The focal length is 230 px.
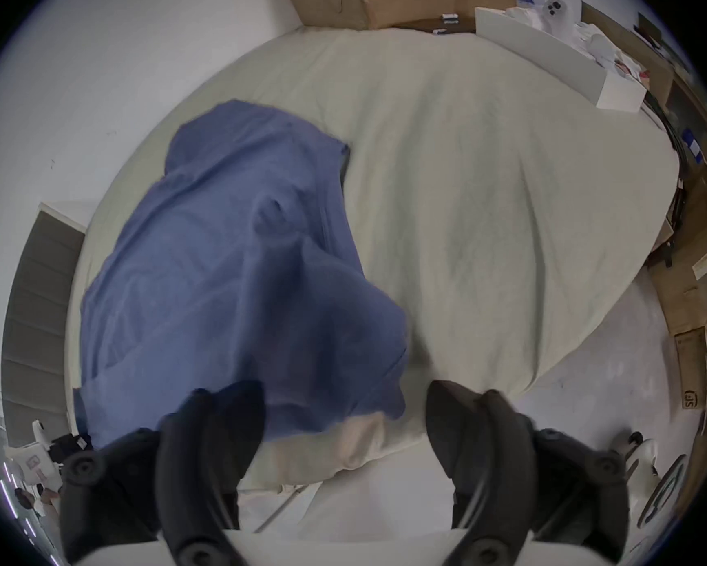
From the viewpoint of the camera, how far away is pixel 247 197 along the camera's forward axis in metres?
0.20

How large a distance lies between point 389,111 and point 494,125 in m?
0.10

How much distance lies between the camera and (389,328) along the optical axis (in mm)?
138

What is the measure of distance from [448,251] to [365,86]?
22.9cm

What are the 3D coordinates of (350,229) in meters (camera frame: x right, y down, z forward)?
(-0.002, -0.038, 0.161)

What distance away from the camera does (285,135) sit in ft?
0.69

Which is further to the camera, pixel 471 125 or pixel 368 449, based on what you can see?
pixel 471 125

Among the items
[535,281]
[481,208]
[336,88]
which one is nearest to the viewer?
[535,281]

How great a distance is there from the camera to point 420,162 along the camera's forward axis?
15.6 centimetres

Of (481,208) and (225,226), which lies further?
(225,226)

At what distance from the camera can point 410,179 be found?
0.506ft

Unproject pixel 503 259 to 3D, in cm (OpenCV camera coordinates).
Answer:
(9.2, -1.5, 12.3)

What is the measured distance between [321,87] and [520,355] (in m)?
0.35

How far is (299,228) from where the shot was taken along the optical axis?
184mm

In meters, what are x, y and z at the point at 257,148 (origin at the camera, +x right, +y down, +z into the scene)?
(-0.105, -0.150, 0.214)

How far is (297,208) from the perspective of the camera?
0.19 meters

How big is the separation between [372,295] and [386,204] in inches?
2.50

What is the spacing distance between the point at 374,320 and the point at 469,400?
77mm

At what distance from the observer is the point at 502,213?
13.0cm

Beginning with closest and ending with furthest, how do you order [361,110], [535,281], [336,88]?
[535,281] → [361,110] → [336,88]

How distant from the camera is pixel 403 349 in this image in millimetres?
133

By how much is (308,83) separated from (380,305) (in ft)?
1.06

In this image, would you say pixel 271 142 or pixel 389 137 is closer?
pixel 389 137
